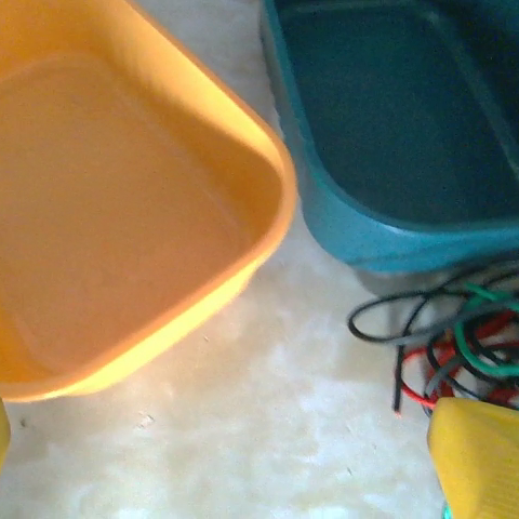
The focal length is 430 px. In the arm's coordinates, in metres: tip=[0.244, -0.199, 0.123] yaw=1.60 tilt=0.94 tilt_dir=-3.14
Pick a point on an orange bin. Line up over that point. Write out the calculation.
Orange bin: pixel (81, 194)
Where the gripper would land: (209, 453)
Offset right in the image ≈ -0.076 m
Offset up in the image ≈ 0.138 m
Image right, in the arm's axes = (cos(yaw), sin(yaw)) = (cos(1.60), sin(1.60)) = (-0.029, 1.000)
Image up, in the arm's axes = (-sin(yaw), cos(yaw)) = (-1.000, -0.029)
Move = offset right × image right + offset up × image up = -0.076 × (-0.029, 1.000) + 0.138 × (-1.000, -0.029) = (-0.136, -0.080) m
Target = tip + move = (0.244, -0.199) + (-0.136, -0.080) = (0.108, -0.279) m
Distance to move = √((-0.136)² + (-0.080)²) = 0.158 m
Lined up before moving (within 0.02 m)? 0.158 ≥ 0.02, so no
